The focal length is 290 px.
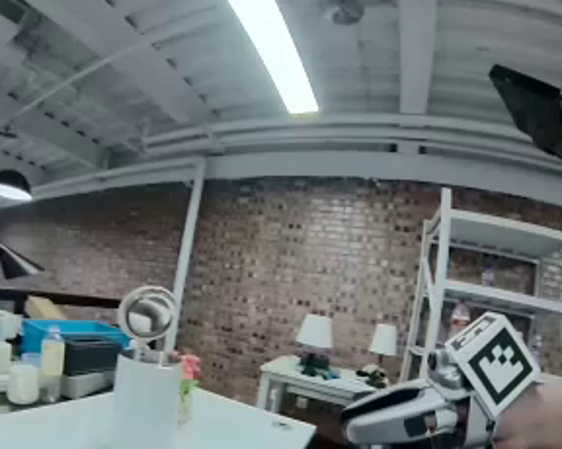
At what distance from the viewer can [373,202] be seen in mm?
2658

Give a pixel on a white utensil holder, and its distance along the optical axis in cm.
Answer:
(145, 393), 43.6 cm

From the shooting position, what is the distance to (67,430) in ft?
1.456

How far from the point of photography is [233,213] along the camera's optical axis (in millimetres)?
3000

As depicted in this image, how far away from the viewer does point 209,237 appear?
2.997 meters

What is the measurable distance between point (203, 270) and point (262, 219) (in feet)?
2.549

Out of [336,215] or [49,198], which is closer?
[336,215]

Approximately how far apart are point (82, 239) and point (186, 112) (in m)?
2.452

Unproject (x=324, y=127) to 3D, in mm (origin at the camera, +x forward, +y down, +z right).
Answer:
(2576, -814, 371)

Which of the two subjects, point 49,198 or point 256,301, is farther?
point 49,198

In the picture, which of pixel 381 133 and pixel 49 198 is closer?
pixel 381 133

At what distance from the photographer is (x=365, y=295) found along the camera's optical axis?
2407mm

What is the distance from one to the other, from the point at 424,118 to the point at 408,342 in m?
1.716

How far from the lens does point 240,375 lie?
2453 millimetres

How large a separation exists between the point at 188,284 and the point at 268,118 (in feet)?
5.736

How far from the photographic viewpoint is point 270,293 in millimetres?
2635

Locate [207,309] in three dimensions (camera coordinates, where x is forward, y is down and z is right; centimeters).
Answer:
(275.0, 81.9, -71.6)

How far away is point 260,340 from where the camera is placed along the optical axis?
8.260 feet
